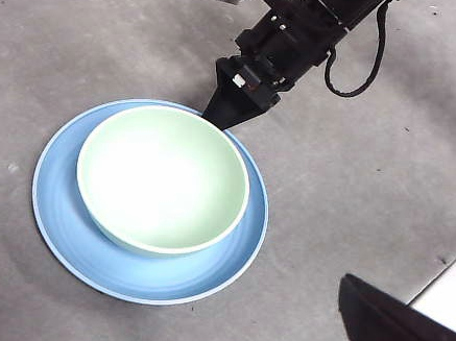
Tell me whether the jaws would still fall short of the plate located at [60, 206] once pushed 500 millimetres along their axis. Return a boolean.
false
Must the jaws be moved left so they line up with the plate located at [60, 206]? Return a boolean.
true
What about the bowl located at [164, 176], within 440 millimetres of the jaw tips? Return a boolean.
true
